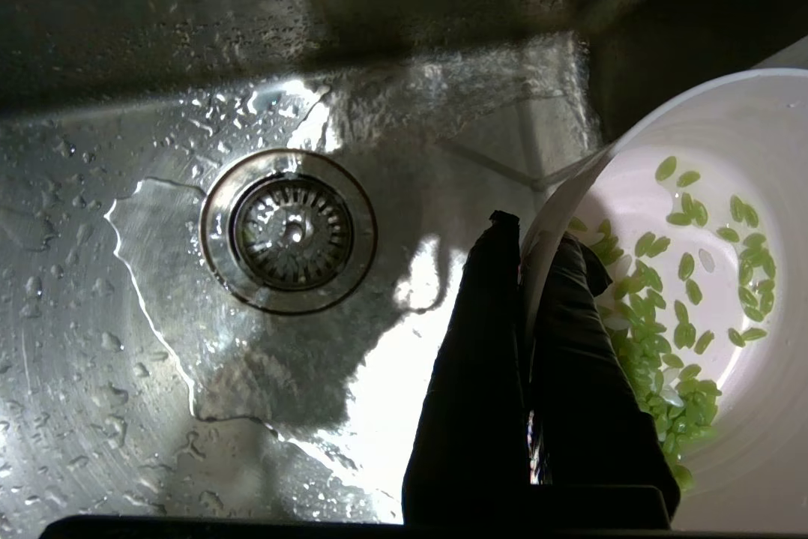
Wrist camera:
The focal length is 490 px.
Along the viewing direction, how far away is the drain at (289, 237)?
35.0 cm.

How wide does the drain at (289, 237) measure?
11.9 cm.

